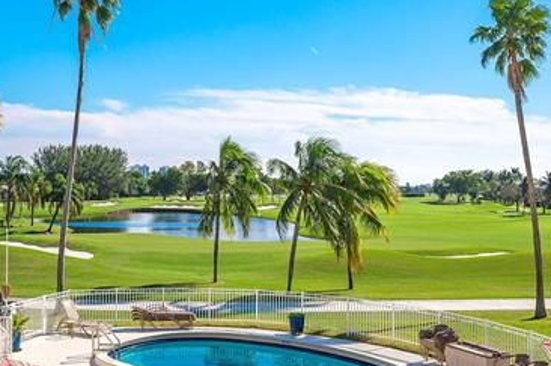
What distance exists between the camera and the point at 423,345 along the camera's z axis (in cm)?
1833

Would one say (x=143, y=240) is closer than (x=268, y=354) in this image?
No

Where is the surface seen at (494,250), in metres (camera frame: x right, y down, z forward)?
(15.79, 5.06, 49.08)

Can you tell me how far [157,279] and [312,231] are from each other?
29.6 feet

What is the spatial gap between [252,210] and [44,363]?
1817cm

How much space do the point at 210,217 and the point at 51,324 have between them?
49.8ft

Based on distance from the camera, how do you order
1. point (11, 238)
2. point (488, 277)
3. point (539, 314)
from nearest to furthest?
point (539, 314)
point (488, 277)
point (11, 238)

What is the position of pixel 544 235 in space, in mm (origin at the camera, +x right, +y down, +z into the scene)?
(26041, 5305, 66677)

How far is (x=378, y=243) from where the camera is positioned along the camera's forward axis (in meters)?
54.1

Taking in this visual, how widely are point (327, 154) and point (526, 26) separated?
30.0ft

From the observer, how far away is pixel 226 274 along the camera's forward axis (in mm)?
36440

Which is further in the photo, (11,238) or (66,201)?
(11,238)

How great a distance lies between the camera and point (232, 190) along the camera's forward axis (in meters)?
33.1

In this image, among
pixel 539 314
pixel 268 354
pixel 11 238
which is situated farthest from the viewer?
pixel 11 238

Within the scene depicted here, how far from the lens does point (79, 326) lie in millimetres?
19817

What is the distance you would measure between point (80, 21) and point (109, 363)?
1560 cm

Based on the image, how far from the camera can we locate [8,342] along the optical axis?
1594 cm

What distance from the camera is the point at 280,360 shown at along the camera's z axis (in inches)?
769

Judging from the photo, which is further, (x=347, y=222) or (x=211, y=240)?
(x=211, y=240)

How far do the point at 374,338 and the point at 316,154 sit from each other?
10.2m

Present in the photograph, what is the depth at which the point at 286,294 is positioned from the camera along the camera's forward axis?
24928mm

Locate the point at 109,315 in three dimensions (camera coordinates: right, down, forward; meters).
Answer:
(-6.44, 5.14, 23.33)

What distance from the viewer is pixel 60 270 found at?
85.2ft
